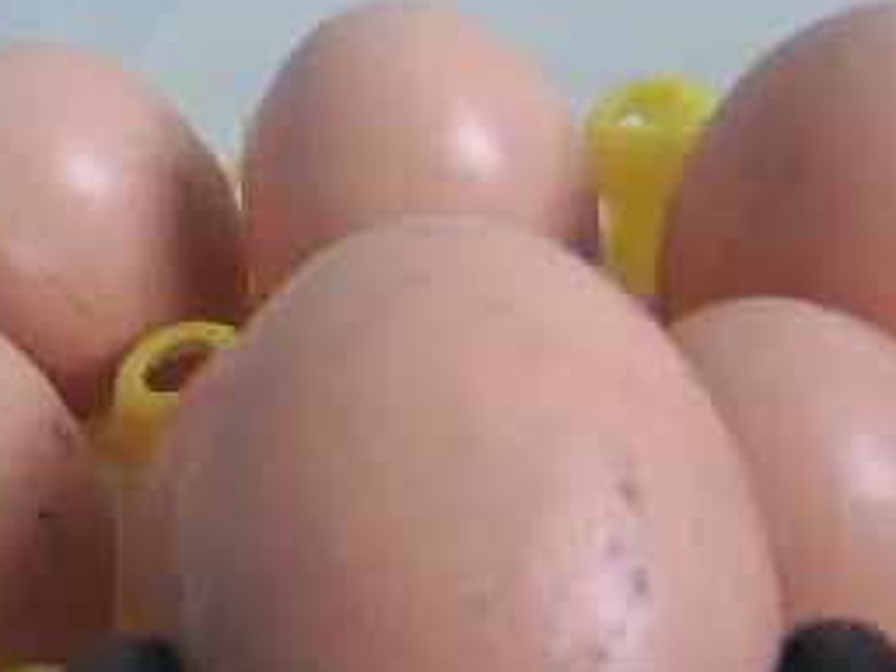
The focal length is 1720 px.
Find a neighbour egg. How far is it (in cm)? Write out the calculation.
Pixel: (400, 113)
Edge pixels: (245, 154), (572, 115)
Apparent size = sqrt((572 - 245)^2 + (154 - 115)^2) = 329 px
Physical size ≈ 3.8 cm
Depth = focal length * physical size / apparent size = 1720 * 3.8 / 329 = 19.9 cm
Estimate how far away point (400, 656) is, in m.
0.100
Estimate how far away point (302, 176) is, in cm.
19.3
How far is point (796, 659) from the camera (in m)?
0.111
